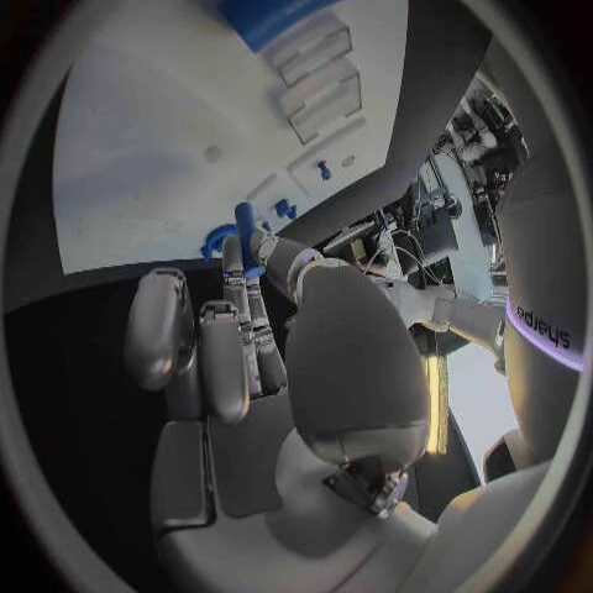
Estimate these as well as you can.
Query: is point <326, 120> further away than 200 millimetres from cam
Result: no
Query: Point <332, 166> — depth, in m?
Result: ~0.217 metres
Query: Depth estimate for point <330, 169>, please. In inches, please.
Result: ~8.8 inches
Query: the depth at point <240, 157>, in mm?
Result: ~143 millimetres
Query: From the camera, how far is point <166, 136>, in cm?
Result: ~8.2 centimetres
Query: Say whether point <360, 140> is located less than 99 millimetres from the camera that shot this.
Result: no
